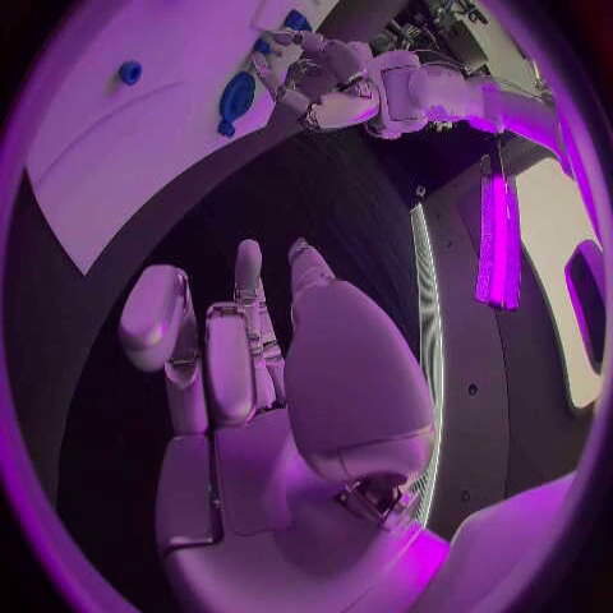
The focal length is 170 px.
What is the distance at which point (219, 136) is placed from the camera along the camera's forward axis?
0.611ft

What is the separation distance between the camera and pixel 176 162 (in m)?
0.147

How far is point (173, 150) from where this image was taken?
0.128 m

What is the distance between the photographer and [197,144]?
0.525 feet

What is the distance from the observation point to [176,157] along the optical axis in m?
0.142
